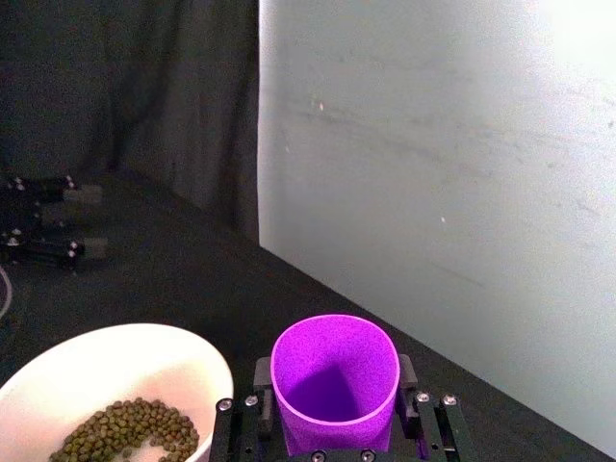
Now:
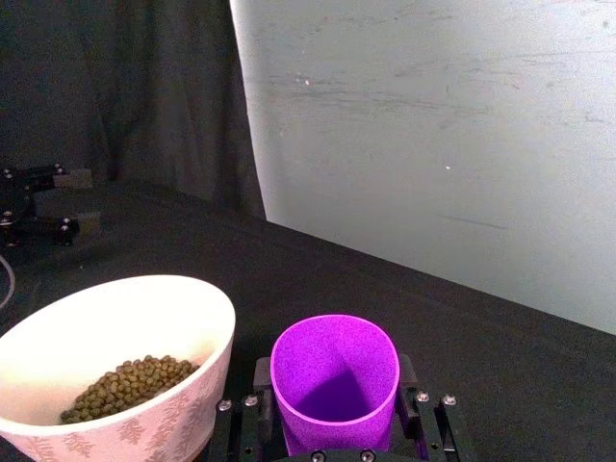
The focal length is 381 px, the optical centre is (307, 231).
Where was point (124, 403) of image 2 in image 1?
[112, 451]
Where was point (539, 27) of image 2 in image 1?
[551, 111]
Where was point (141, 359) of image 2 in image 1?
[132, 401]
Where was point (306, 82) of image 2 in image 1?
[321, 106]
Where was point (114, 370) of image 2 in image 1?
[104, 409]
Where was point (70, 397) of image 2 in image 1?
[60, 436]
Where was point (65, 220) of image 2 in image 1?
[73, 245]
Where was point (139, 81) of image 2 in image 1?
[154, 76]
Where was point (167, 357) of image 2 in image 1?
[157, 402]
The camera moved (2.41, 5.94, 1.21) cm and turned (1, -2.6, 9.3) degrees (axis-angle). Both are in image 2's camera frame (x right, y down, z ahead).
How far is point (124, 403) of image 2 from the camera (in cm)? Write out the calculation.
Match in image 1: (112, 451)
Lens distortion: small
Without the rotation = (112, 451) rotated by (-1, 2.6, -9.3) degrees = (169, 483)
Disparity in y = 483 - 403 = 80 px
Pixels from centre = 483 - 231 = 252 px
Depth = (focal length * move down - pixels from centre * move ahead) / disparity = (381 * 5.94 - 252 * 1.21) / 80 = (2263.14 - 304.92) / 80 = 1958.22 / 80 = 24.5 cm
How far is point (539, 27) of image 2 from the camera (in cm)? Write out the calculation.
Match in image 1: (551, 111)
Lens distortion: small
Without the rotation = (551, 111) rotated by (-1, 2.6, -9.3) degrees = (551, 75)
Disparity in y = 75 - 27 = 48 px
Pixels from centre = 75 - 231 = -156 px
Depth = (focal length * move down - pixels from centre * move ahead) / disparity = (381 * 5.94 - (-156) * 1.21) / 48 = (2263.14 - (-188.76)) / 48 = 2451.9 / 48 = 51.1 cm
